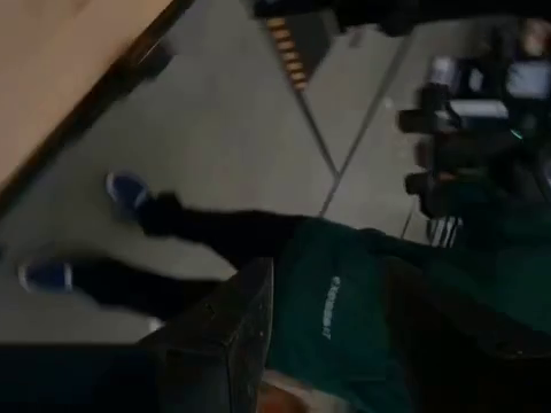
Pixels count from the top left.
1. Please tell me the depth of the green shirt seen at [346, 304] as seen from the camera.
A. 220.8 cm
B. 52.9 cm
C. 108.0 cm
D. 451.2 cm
B
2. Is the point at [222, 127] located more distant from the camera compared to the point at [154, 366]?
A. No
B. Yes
B
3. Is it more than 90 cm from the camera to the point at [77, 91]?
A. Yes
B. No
B
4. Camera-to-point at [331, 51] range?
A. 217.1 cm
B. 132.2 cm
A
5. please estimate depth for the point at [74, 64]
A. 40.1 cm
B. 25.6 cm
A
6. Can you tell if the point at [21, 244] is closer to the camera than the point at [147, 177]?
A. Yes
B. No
A
